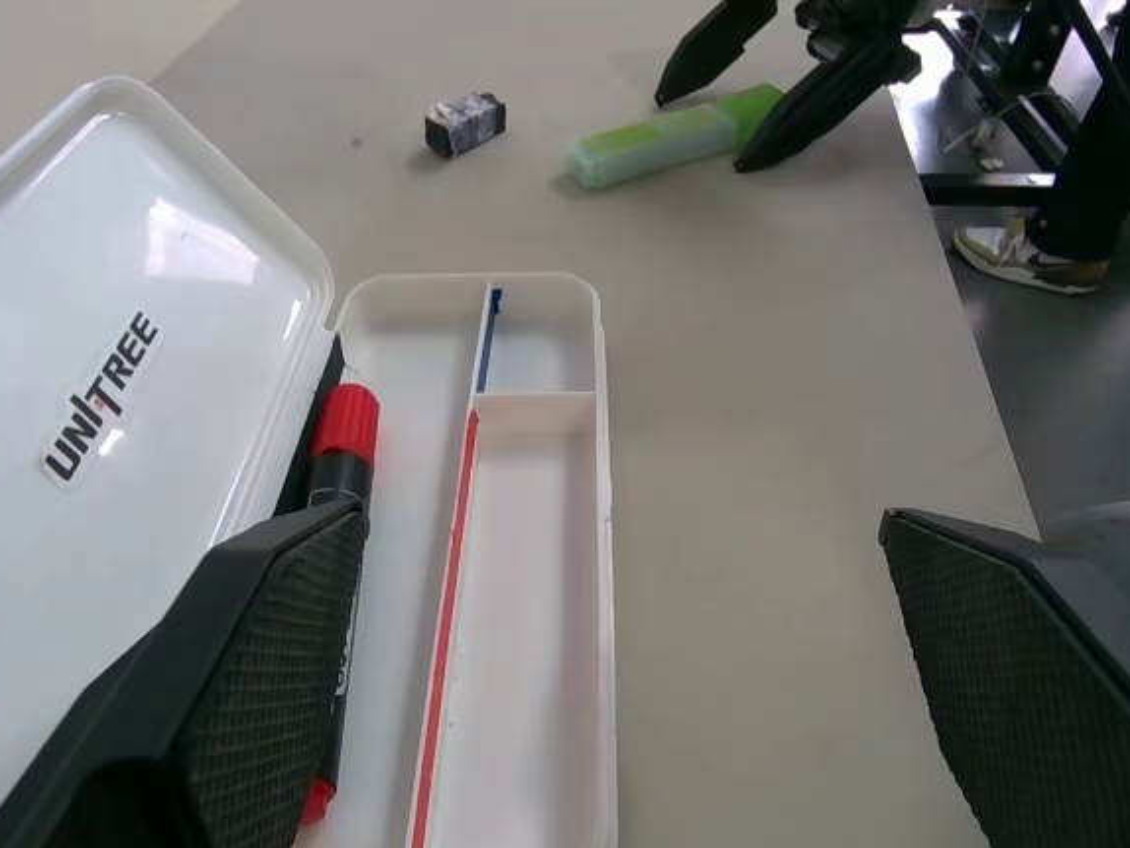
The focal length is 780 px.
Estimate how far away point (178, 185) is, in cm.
19.6
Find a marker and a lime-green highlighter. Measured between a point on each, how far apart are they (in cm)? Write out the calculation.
Marker: at (341, 473), depth ~ 19.6 cm
Lime-green highlighter: at (695, 132), depth ~ 32.3 cm
Offset in the image plane ~ 18.0 cm
Depth offset = 32.3 - 19.6 = 12.7 cm
Distance = sqrt(offset in the image plane**2 + depth offset**2) = sqrt(18.0**2 + 12.7**2) = 22.0 cm
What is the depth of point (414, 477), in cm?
21.8
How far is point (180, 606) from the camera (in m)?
0.068
